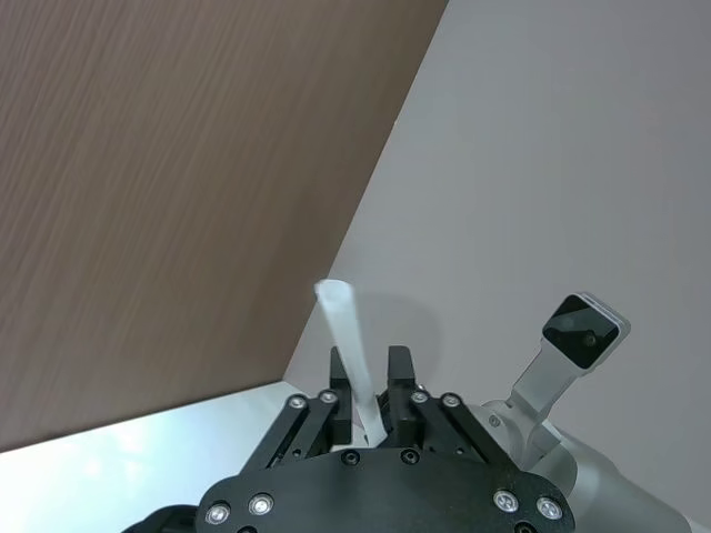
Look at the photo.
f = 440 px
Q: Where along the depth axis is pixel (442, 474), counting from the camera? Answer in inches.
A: 4.8 in
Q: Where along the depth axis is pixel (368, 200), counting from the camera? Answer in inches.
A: 31.8 in
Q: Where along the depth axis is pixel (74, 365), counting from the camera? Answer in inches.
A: 17.0 in
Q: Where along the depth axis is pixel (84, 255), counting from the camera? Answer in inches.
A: 15.2 in
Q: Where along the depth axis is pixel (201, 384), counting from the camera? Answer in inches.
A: 25.6 in
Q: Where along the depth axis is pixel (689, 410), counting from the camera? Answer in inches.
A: 24.1 in
